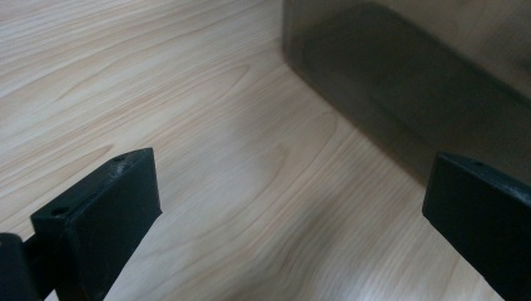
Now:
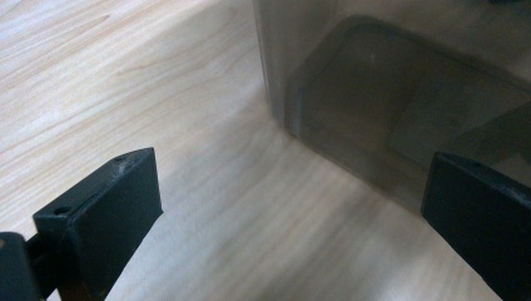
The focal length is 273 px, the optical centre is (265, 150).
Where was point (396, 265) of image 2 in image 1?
out of view
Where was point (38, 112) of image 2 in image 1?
out of view
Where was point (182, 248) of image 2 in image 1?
out of view
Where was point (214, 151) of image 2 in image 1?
out of view
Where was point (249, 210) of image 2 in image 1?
out of view
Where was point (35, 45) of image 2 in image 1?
out of view
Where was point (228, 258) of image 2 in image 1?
out of view
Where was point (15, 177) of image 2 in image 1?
out of view
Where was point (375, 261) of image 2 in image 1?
out of view
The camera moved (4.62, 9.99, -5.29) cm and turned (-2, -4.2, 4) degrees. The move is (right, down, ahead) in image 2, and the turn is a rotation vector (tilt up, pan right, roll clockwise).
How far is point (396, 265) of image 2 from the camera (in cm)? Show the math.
In image 1: out of view, so can't triangulate
Depth by eye: about 12.5 cm
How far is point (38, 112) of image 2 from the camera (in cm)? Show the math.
In image 1: out of view, so can't triangulate
Depth by eye: about 16.4 cm
